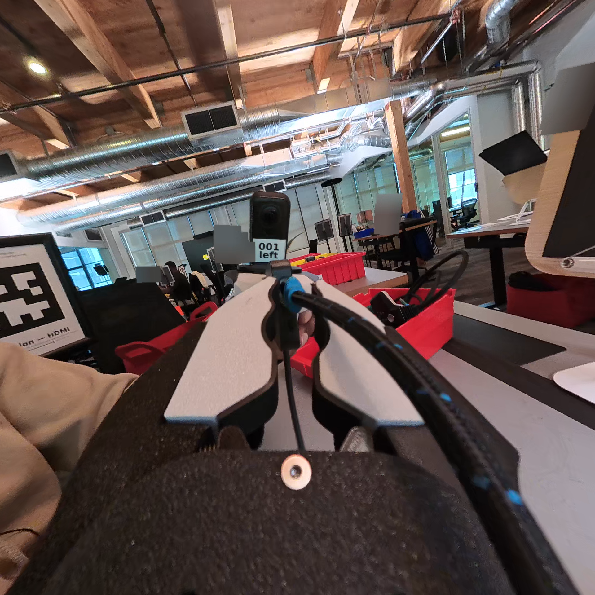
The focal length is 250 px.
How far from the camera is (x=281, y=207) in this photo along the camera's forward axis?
27.5 centimetres

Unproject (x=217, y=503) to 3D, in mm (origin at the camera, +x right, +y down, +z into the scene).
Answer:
(-14, 37, 45)

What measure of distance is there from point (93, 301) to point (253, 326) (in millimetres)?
1226

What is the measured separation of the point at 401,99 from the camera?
13.621ft

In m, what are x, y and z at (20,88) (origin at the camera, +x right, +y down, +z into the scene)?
(-3.083, -2.327, 2.779)

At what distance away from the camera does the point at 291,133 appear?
4.22 metres

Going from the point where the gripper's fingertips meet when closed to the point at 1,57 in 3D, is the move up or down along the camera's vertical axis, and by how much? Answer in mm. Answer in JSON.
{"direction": "up", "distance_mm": 2326}

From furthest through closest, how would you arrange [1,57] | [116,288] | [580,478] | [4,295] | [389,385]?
[1,57], [116,288], [4,295], [580,478], [389,385]

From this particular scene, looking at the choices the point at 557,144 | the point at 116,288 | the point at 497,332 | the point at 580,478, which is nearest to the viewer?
the point at 580,478

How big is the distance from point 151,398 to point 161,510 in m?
0.03

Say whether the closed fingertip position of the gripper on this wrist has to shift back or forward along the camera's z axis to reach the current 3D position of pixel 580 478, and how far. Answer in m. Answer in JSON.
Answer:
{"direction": "forward", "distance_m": 0.081}

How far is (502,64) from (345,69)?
93.10 inches

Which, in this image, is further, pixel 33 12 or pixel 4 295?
pixel 33 12

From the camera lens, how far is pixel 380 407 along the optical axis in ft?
0.22

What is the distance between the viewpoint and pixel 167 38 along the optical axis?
2736 millimetres

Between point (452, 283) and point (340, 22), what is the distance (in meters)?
3.75

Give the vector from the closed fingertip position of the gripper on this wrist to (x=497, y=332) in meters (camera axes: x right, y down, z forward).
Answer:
(0.395, 0.076, 0.349)

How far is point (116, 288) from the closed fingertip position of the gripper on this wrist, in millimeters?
1260

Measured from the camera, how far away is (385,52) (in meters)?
3.83

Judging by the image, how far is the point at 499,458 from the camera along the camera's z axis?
0.25 metres

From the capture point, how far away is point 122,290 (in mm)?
1130

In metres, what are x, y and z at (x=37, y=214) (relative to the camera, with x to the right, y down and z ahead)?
(-5.053, -1.614, 4.843)

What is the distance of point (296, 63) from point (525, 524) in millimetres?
4964

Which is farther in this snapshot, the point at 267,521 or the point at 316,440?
the point at 316,440

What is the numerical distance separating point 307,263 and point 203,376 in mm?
1206

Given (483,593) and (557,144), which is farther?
(557,144)

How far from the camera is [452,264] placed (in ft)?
13.55
